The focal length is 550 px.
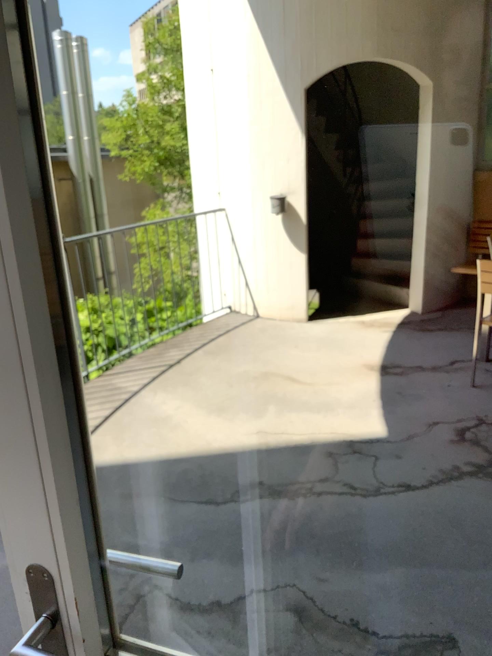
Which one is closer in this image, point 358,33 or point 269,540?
point 269,540

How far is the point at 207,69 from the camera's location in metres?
0.97

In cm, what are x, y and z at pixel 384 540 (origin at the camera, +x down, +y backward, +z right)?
(53, -134, 34)

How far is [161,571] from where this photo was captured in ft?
4.96

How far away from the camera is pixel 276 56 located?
201 centimetres

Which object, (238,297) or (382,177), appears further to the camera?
(238,297)

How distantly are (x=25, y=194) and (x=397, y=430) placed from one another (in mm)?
828

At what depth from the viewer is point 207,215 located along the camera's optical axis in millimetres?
1030

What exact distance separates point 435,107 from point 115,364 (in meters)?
0.98

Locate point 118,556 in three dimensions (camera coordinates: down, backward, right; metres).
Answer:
(0.64, -1.49, -0.34)

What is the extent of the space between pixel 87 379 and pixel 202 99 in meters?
0.80

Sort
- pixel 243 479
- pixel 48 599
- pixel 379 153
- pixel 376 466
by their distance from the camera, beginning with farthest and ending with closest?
pixel 243 479 → pixel 376 466 → pixel 379 153 → pixel 48 599

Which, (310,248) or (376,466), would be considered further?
(310,248)

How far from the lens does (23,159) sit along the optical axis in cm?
60

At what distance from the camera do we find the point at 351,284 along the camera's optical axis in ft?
3.96

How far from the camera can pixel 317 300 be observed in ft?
7.53

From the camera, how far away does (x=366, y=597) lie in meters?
1.35

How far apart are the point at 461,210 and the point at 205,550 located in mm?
1676

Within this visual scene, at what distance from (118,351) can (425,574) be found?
3.02 ft

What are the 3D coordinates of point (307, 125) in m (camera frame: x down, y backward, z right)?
(-0.77, -2.19, 0.25)

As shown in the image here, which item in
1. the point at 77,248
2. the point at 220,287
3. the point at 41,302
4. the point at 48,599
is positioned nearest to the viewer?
the point at 41,302

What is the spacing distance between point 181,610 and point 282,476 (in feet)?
1.85

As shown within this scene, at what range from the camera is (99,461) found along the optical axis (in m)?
1.38
